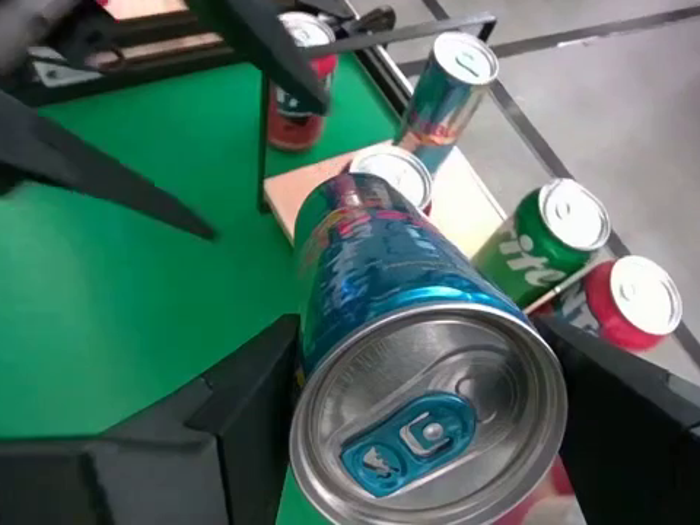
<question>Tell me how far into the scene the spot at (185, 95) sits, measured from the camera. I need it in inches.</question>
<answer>19.9 in</answer>
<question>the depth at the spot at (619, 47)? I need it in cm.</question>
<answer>219.6 cm</answer>
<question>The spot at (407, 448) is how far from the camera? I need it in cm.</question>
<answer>8.4 cm</answer>
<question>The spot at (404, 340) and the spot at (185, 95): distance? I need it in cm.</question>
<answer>49.8 cm</answer>
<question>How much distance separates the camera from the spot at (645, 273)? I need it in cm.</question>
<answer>30.8 cm</answer>
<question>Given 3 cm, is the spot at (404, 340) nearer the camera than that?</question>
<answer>no</answer>
